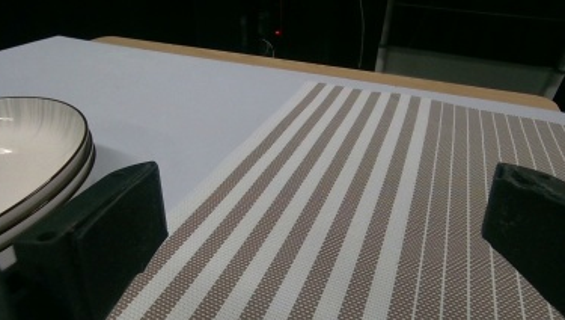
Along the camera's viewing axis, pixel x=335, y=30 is 1671mm out.
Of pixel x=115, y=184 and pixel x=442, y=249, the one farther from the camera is pixel x=442, y=249.
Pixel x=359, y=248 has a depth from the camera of 193mm.
